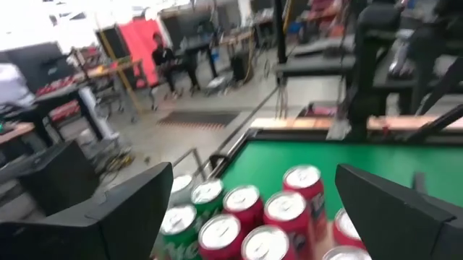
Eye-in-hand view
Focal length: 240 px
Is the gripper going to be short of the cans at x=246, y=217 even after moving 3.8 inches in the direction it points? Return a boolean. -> true
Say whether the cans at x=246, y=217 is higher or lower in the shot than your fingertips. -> lower
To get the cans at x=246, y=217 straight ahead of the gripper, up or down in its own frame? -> down
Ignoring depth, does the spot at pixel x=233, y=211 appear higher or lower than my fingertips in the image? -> lower
